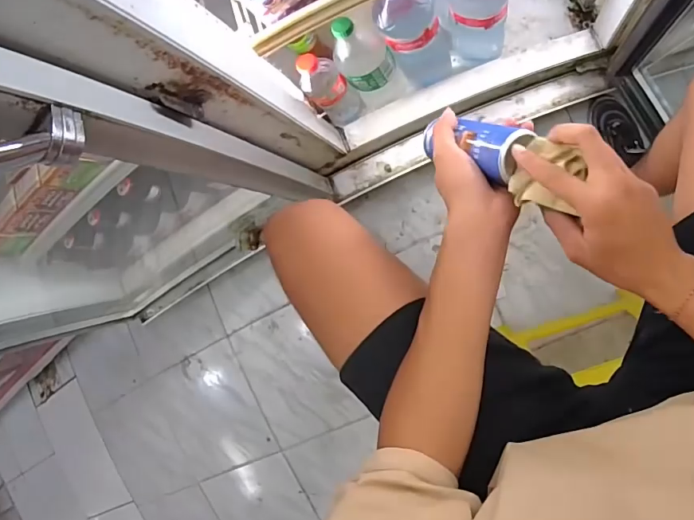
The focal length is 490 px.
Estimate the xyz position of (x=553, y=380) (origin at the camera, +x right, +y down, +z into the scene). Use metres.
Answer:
(0.208, 0.122, 0.456)

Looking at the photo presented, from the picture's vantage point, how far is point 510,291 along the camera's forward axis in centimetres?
96.3

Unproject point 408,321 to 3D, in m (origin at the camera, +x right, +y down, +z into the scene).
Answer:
(0.056, 0.055, 0.438)

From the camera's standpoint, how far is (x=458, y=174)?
42.2cm

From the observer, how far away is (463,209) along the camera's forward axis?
41.3 centimetres

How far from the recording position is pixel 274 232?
521 millimetres

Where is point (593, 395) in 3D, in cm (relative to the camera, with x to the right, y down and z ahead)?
(24.2, 13.4, 42.9)

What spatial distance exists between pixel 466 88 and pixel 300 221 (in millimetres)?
477

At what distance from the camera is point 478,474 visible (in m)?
0.393

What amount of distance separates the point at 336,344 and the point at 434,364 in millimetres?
125

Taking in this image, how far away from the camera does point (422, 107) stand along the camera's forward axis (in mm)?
845

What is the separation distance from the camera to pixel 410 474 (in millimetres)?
365

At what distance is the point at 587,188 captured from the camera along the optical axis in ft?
1.104

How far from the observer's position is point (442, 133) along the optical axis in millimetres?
447
